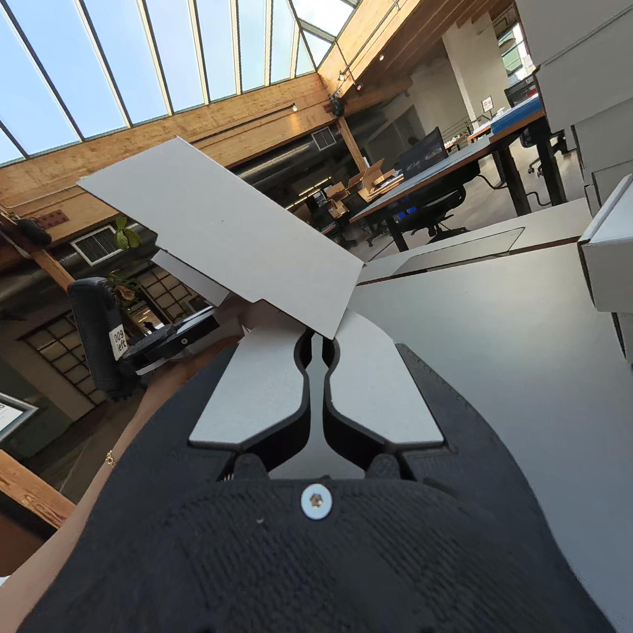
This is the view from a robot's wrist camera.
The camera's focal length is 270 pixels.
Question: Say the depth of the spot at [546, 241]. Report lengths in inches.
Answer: about 15.9 inches

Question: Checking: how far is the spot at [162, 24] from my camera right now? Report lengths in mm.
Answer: about 4292 millimetres

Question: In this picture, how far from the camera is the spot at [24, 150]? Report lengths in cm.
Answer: about 420.1 centimetres

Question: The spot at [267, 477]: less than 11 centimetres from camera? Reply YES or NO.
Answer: YES

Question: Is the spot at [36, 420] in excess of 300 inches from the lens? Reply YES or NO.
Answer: NO

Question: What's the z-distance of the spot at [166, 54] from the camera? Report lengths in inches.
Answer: about 181.2 inches

